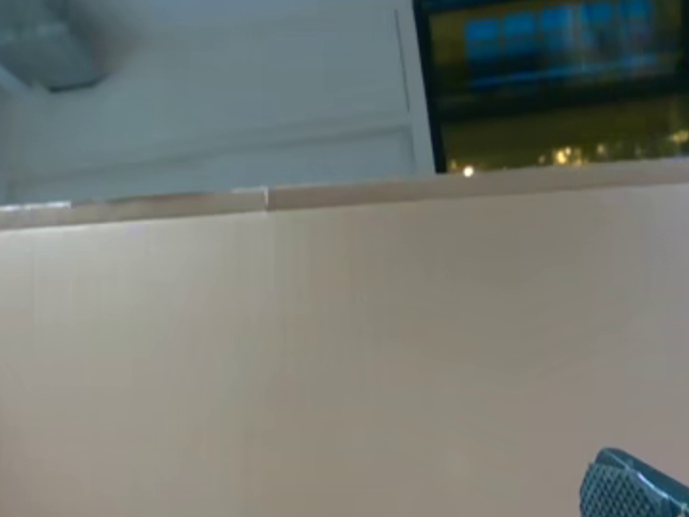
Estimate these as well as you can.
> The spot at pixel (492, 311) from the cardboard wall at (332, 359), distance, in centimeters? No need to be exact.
22 centimeters
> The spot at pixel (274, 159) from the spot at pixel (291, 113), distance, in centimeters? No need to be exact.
23 centimeters
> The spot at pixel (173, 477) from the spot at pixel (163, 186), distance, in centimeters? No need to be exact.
225 centimeters
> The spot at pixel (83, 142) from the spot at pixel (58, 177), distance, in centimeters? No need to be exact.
21 centimeters
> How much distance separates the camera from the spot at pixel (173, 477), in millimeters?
791 millimeters
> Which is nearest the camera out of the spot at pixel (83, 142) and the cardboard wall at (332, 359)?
the cardboard wall at (332, 359)
